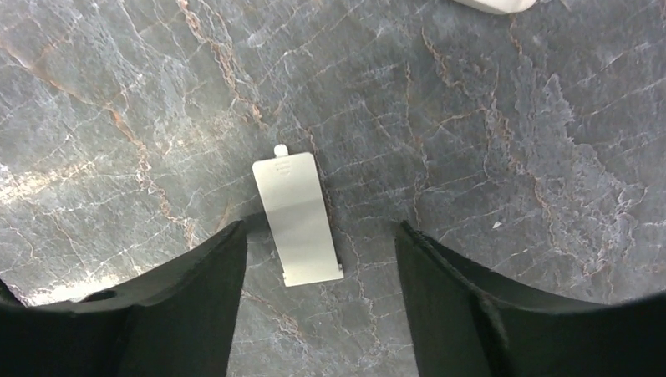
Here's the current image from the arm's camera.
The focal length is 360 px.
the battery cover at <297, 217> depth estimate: 14.6 centimetres
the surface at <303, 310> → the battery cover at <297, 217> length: 5.4 centimetres
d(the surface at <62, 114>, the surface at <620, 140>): 20.9 centimetres
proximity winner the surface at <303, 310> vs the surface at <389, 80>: the surface at <389, 80>
